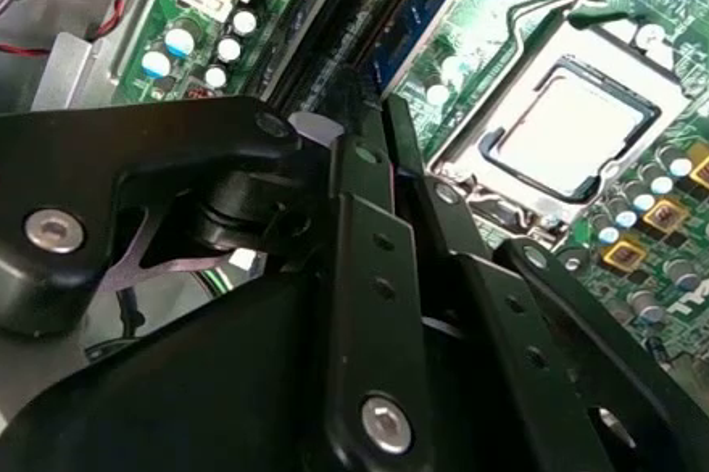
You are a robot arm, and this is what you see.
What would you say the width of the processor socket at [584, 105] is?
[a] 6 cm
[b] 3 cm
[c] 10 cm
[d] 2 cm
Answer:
a
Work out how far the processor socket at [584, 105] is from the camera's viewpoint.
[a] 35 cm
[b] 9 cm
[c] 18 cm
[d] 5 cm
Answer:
c
